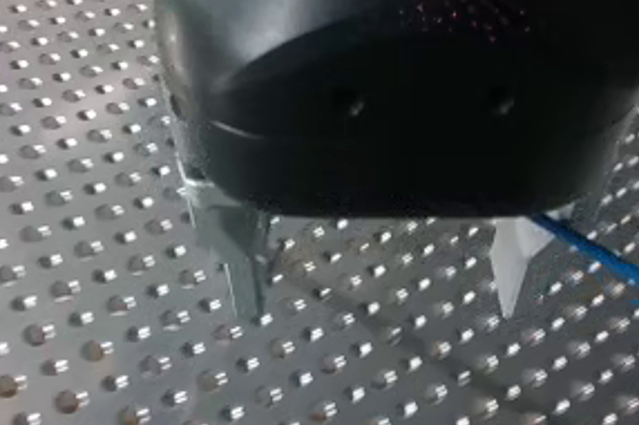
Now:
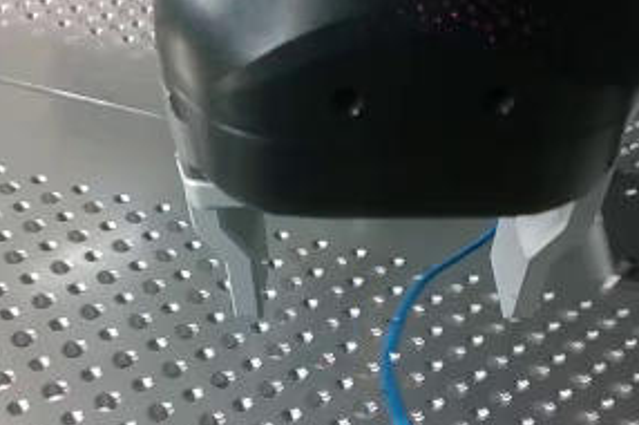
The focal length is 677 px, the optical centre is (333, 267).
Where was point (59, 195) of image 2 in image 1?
out of view
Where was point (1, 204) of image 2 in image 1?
out of view
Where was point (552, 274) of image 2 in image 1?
hidden
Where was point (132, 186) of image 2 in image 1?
out of view
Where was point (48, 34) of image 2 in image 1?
out of view
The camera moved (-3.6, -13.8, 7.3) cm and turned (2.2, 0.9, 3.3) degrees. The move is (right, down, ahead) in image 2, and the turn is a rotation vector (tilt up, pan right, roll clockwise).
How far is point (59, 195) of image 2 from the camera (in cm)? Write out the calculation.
Same point in image 1: out of view, so can't triangulate
Depth ≈ 32.8 cm
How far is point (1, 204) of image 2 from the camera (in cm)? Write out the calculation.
Same point in image 1: out of view, so can't triangulate
Depth ≈ 31.6 cm
